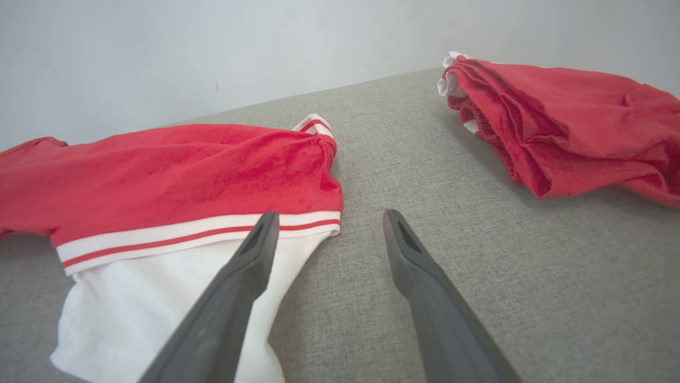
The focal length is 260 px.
Query: Report the depth value at the point at (402, 334). Measure in centimetres. Reply in plain English.
Result: Measured from the camera, the point at (402, 334) is 11.7 cm away.
Query: What's the z-distance of the point at (607, 364) from the camera in centimetres? Reply in plain English.
Result: Seen from the camera, the point at (607, 364) lies at a depth of 10.0 cm.
Query: How long would a straight line from the point at (553, 136) to the point at (607, 364) be in centimetres? Reply in plain English.
Result: Going straight from the point at (553, 136) to the point at (607, 364) covers 11.1 cm.
Query: How far from the point at (464, 133) is the point at (402, 334) in centimetres? Reply in plain English.
Result: Measured in 3D, the distance from the point at (402, 334) to the point at (464, 133) is 17.9 cm.
Query: Seen from the camera, which is farther off, the point at (553, 136) or the point at (333, 360)? Reply in plain English.
Result: Of the point at (553, 136) and the point at (333, 360), the one sitting further away is the point at (553, 136).
Query: depth of the point at (464, 133)
Measure in centimetres. Reply in plain English.
Result: The camera's distance to the point at (464, 133) comes out to 22.2 cm.
Query: How much distance separates the camera from the point at (397, 368) in centimetres? Reply in plain English.
Result: In this image, the depth of the point at (397, 368) is roughly 10.9 cm.
Query: Please tell me the depth of the point at (242, 68) as seen from the camera. Measure in centimetres. Reply in plain English.
Result: From where the picture was taken, the point at (242, 68) is about 48.9 cm away.
